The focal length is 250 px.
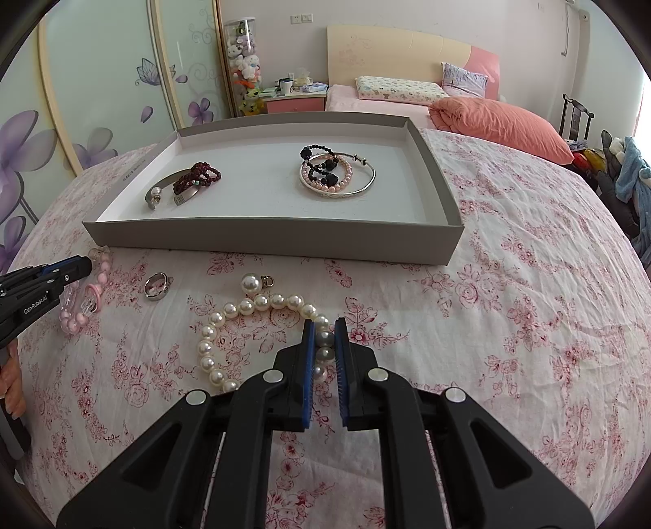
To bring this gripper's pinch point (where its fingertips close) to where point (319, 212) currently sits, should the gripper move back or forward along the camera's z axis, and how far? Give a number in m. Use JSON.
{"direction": "forward", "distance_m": 0.062}

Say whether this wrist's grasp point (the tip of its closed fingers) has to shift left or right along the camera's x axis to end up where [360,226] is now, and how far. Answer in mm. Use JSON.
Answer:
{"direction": "right", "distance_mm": 18}

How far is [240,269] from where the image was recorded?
0.521 feet

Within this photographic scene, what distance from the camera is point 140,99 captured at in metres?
0.835

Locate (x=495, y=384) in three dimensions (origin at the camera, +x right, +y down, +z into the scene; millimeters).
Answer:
(93, 65, 102)

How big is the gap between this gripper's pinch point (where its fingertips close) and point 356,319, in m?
0.018

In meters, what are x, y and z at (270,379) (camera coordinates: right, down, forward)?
(-0.018, 0.038, 0.076)

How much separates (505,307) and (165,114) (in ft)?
5.552

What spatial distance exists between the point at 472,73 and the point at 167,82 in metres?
2.219

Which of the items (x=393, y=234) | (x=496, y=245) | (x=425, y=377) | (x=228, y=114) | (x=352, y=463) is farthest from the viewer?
(x=228, y=114)

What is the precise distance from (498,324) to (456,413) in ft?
0.317

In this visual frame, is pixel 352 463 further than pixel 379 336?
No

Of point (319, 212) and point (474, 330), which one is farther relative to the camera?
point (319, 212)

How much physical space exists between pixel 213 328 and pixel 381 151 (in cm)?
24.2

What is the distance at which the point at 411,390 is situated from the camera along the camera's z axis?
69mm

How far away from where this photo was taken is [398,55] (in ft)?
4.571

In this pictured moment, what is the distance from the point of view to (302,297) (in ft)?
0.469

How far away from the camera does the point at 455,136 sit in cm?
30.7

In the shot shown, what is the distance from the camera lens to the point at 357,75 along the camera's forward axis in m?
1.574

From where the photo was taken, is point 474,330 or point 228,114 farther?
point 228,114

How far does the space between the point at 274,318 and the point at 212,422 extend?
7.7 cm

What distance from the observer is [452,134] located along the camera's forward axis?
1.013ft

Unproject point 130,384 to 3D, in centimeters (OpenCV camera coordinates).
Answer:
(-11.8, 7.3, 10.5)

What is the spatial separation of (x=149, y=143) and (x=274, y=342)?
146.5 cm

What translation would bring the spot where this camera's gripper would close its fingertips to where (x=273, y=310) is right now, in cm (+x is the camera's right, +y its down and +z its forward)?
(-3.1, -1.0, 1.0)

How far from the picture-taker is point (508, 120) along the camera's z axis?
74.6 cm

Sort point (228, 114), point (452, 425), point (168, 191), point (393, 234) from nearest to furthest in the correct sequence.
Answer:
point (452, 425) → point (393, 234) → point (168, 191) → point (228, 114)
